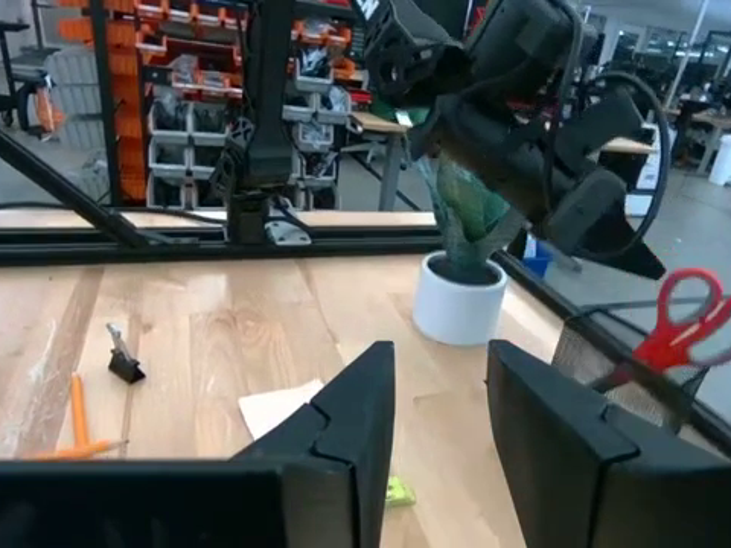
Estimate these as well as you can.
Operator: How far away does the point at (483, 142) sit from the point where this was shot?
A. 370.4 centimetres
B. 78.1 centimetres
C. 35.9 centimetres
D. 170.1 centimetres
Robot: C
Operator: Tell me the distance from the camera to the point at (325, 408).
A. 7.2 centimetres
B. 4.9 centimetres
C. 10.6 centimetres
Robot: A
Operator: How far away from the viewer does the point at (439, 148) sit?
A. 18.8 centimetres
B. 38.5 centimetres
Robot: B
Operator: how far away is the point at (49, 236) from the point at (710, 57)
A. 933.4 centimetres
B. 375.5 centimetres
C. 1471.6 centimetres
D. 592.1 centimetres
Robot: D
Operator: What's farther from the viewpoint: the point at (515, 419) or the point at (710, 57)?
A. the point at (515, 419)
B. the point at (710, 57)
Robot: B
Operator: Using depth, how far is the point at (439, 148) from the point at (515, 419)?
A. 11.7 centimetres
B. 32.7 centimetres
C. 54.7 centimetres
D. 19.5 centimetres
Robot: B
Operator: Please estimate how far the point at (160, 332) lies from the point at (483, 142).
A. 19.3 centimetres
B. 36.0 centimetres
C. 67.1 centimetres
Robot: B
